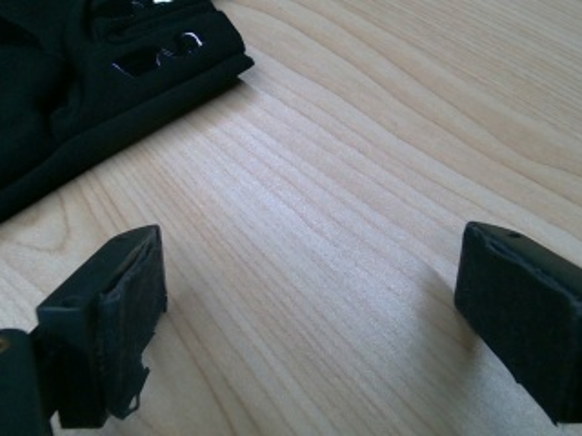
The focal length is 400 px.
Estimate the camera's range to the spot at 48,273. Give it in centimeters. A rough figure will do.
10 centimeters
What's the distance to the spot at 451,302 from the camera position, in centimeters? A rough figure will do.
10 centimeters
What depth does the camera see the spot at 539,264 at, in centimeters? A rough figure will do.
7 centimeters
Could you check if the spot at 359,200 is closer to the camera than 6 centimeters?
nope
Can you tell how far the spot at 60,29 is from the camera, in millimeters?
136 millimeters
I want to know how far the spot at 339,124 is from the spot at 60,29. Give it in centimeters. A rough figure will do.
10 centimeters
